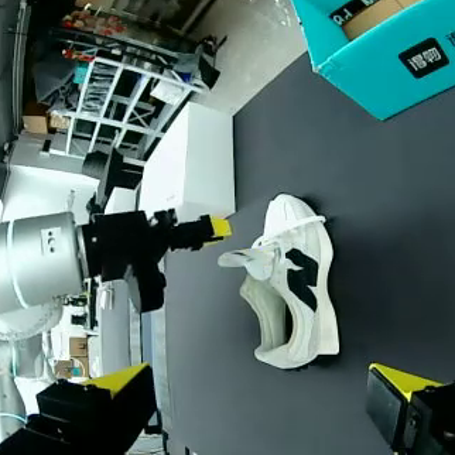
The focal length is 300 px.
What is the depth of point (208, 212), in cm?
69.4
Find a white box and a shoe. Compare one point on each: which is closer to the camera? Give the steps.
White box: pixel (188, 174), depth ≈ 63.3 cm
Shoe: pixel (286, 263), depth ≈ 44.1 cm
Comparison: 44.1 < 63.3
Answer: shoe
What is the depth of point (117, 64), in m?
2.479
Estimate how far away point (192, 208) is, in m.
0.659
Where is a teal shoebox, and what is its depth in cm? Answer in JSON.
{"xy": [420, 44], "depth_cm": 24.4}
